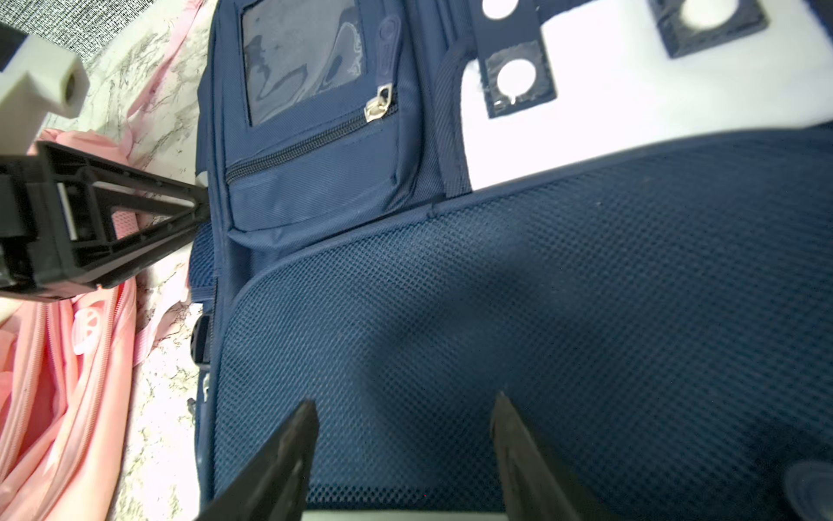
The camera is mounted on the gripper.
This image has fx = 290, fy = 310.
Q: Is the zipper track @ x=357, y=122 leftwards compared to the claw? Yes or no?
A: yes
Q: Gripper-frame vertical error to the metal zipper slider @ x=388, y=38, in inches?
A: up: 4.4 inches
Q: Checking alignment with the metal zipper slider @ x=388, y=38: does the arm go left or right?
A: left
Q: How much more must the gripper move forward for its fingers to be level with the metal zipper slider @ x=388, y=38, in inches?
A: approx. 4.2 inches
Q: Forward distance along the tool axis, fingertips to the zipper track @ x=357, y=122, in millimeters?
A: approx. 91 millimeters
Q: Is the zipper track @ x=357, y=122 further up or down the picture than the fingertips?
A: up
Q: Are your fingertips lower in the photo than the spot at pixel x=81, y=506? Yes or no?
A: no
